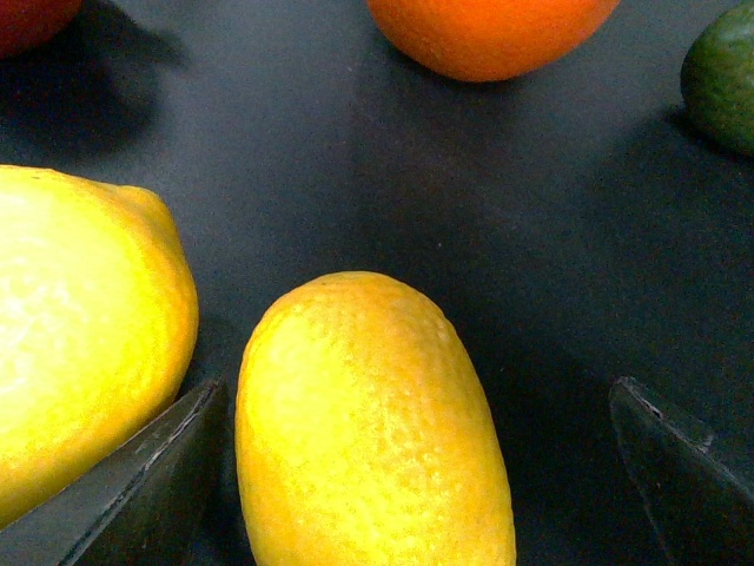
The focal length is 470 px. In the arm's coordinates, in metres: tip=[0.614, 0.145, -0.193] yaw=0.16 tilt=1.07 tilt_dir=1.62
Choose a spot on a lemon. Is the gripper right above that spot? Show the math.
Lemon: pixel (371, 423)
Where the gripper would land: (413, 394)
Offset right in the picture ≈ -0.013 m
Offset up in the picture ≈ -0.012 m
Picture right, in the arm's axes = (cos(yaw), sin(yaw)) = (cos(0.16), sin(0.16)) = (0.987, 0.159)
Picture up, in the arm's axes = (-sin(yaw), cos(yaw)) = (-0.159, 0.987)
Move = offset right · picture right + offset up · picture up = -0.013 · (0.987, 0.159) + (-0.012) · (-0.159, 0.987) = (-0.011, -0.014) m
New position = tip + move = (0.614, 0.145) + (-0.011, -0.014) = (0.603, 0.131) m
Length of the move = √((-0.011)² + (-0.014)²) = 0.018 m
Lined up (within 0.02 m)? 0.018 < 0.02, so yes
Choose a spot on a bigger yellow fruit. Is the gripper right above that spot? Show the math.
Bigger yellow fruit: pixel (70, 342)
Where the gripper would land: (413, 394)
Offset right in the picture ≈ -0.061 m
Offset up in the picture ≈ -0.002 m
Picture right, in the arm's axes = (cos(yaw), sin(yaw)) = (cos(0.16), sin(0.16)) = (0.987, 0.159)
Picture up, in the arm's axes = (-sin(yaw), cos(yaw)) = (-0.159, 0.987)
Move = offset right · picture right + offset up · picture up = -0.061 · (0.987, 0.159) + (-0.002) · (-0.159, 0.987) = (-0.060, -0.012) m
New position = tip + move = (0.614, 0.145) + (-0.060, -0.012) = (0.554, 0.133) m
Length of the move = √((-0.060)² + (-0.012)²) = 0.061 m
Lined up (within 0.02 m)? 0.061 ≥ 0.02, so no
